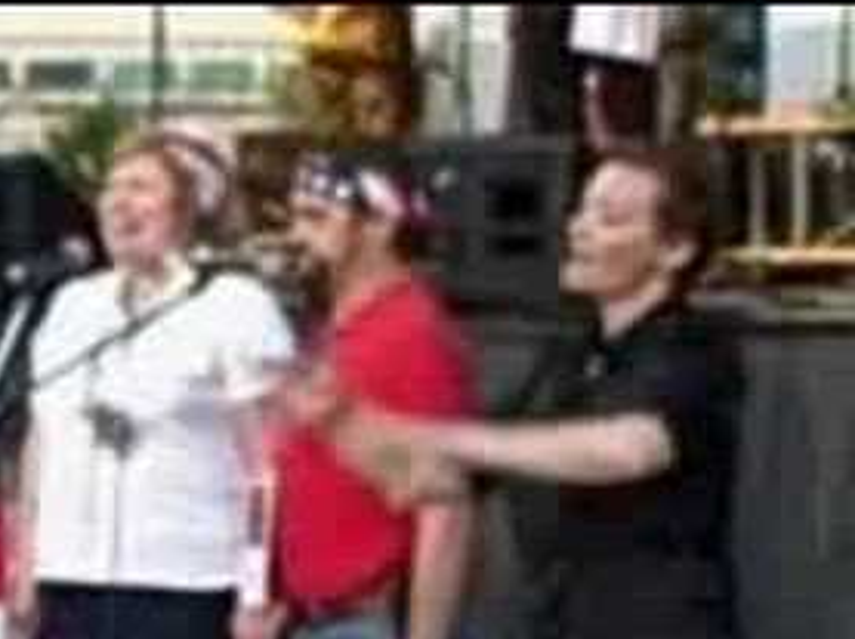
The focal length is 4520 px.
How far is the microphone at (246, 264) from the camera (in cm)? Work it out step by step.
Edges: (191, 257), (296, 268)
Real span across the line of sight ≈ 20.5 cm
Span in the image = √((296 - 191)² + (268 - 257)²) = 106 px
Depth = focal length × real span / span in the image = 4520 × 20.5 / 106 = 874.2 cm
